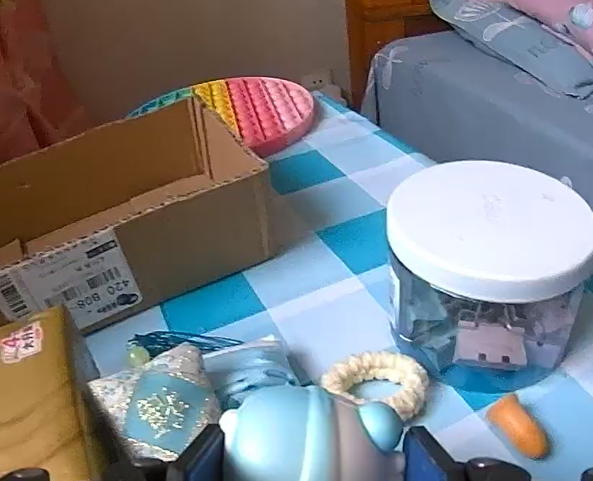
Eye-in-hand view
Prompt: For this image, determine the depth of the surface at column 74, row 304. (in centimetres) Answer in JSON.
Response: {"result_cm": 27.4}

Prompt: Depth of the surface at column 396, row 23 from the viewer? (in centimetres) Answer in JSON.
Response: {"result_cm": 106.9}

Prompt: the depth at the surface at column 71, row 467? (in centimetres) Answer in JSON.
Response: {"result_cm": 15.2}

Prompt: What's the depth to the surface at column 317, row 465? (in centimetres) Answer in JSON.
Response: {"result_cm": 12.1}

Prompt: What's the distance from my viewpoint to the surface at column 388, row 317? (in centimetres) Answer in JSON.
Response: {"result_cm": 27.6}

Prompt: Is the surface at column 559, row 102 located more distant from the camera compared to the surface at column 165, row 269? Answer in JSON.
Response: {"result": true}

